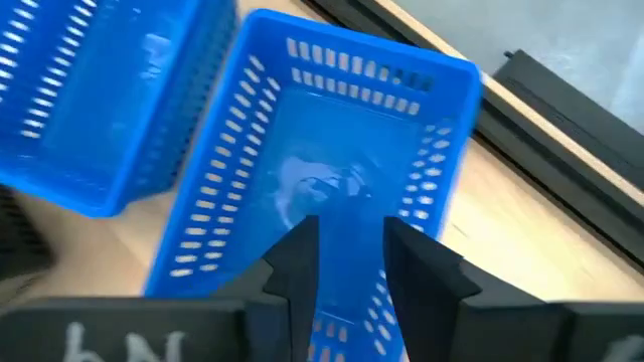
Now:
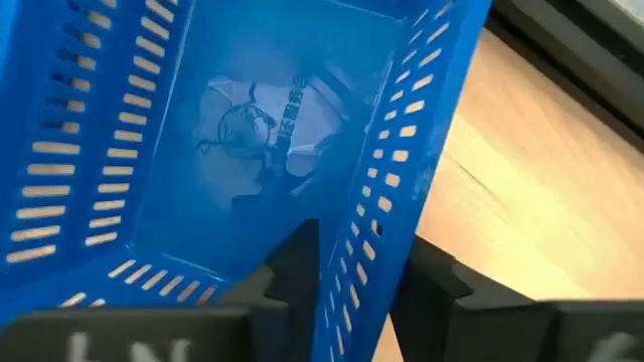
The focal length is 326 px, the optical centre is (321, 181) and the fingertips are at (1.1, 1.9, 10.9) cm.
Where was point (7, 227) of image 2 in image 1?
[174, 252]
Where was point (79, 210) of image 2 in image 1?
[204, 245]
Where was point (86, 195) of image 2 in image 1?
[208, 236]
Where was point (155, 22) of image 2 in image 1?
[264, 114]
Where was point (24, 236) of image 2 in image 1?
[180, 260]
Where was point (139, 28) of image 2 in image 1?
[255, 118]
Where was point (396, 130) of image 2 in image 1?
[418, 199]
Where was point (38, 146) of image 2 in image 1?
[197, 203]
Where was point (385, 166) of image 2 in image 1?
[412, 221]
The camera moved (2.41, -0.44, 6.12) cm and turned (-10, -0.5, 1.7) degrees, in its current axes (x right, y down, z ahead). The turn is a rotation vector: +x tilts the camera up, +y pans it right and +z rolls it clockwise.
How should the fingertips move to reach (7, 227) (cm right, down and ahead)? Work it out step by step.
Match in image 1: (174, 252)
Lens distortion: small
With the camera's turn undone = (174, 252) rotated by (10, 0.5, -1.7) degrees = (182, 198)
Disparity in x = 182 - 7 = 175 px
Pixels from centre = 182 - 321 = -139 px
Depth = (focal length * move right - pixels from centre * move ahead) / disparity = (326 * 2.41 - (-139) * 6.12) / 175 = (785.66 - (-850.68)) / 175 = 1636.34 / 175 = 9.4 cm
Right of the camera = (x - centre x) * depth / focal length = (7 - 321) * 9.4 / 326 = -9.1 cm
Down from the camera = (y - centre y) * depth / focal length = (227 - 181) * 9.4 / 326 = 1.3 cm
Offset = (right, down, depth) - fingertips = (-9.1, 1.3, 9.4) - (1.1, 1.9, 10.9) = (-10.2, -0.6, -1.5) cm
Would the fingertips close on that exact spot? no
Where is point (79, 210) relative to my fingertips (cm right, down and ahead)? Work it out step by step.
Match in image 1: (204, 245)
Lens distortion: small
With the camera's turn undone = (204, 245) rotated by (10, 0.5, -1.7) degrees = (211, 191)
Disparity in x = 211 - 79 = 132 px
Pixels from centre = 211 - 321 = -110 px
Depth = (focal length * move right - pixels from centre * move ahead) / disparity = (326 * 2.41 - (-110) * 6.12) / 132 = (785.66 - (-673.2)) / 132 = 1458.86 / 132 = 11.1 cm
Right of the camera = (x - centre x) * depth / focal length = (79 - 321) * 11.1 / 326 = -8.2 cm
Down from the camera = (y - centre y) * depth / focal length = (210 - 181) * 11.1 / 326 = 1.0 cm
Offset = (right, down, depth) - fingertips = (-8.2, 1.0, 11.1) - (1.1, 1.9, 10.9) = (-9.3, -0.9, 0.2) cm
Would the fingertips close on that exact spot? no
